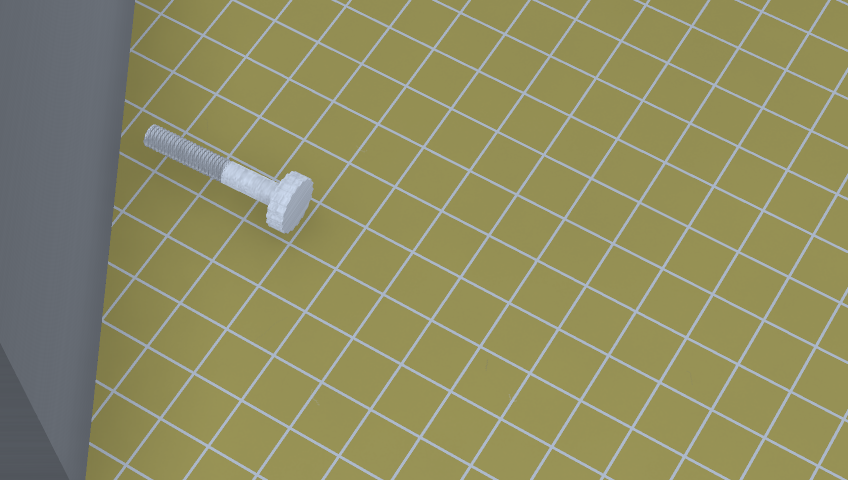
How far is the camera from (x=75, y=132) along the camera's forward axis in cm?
52.4

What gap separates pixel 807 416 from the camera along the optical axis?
1.773ft

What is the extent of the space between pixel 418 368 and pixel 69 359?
4.17 inches

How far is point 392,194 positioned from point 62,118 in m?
0.120

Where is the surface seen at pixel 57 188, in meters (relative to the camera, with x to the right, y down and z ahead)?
(-0.101, -0.014, 0.500)

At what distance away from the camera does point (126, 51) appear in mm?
605

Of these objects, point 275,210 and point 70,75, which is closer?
point 70,75

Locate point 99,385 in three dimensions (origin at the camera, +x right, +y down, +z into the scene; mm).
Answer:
(-99, 44, 550)

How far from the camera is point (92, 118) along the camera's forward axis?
1.798 feet

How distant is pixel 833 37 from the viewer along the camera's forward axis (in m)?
0.608

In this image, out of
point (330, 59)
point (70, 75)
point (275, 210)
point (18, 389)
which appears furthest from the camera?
point (330, 59)

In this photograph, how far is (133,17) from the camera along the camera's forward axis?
61.8cm

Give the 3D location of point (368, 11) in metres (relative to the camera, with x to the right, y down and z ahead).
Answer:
(-0.019, -0.078, 0.617)

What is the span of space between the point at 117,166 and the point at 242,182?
47 mm

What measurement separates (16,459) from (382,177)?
15.3cm

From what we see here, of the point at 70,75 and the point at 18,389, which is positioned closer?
the point at 18,389

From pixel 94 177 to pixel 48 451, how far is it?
9.5cm

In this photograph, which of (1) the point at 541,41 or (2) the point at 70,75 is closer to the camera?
(2) the point at 70,75

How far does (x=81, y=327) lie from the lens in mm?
531

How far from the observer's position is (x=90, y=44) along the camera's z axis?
546mm

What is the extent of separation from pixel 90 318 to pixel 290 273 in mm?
65

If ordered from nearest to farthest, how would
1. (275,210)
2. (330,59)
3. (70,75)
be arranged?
(70,75)
(275,210)
(330,59)

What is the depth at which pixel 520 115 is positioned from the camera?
595 millimetres
